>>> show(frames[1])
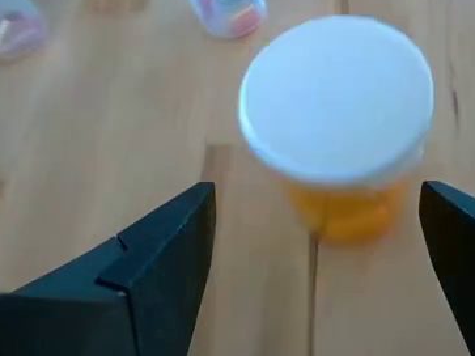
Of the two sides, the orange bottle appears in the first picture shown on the right.
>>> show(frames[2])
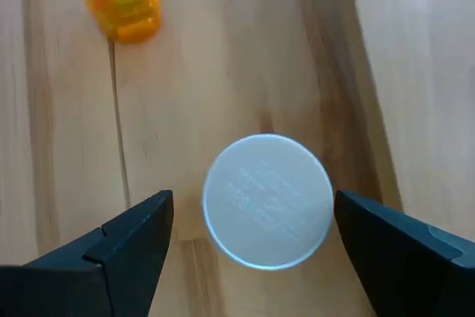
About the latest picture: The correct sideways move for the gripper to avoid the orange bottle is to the right.
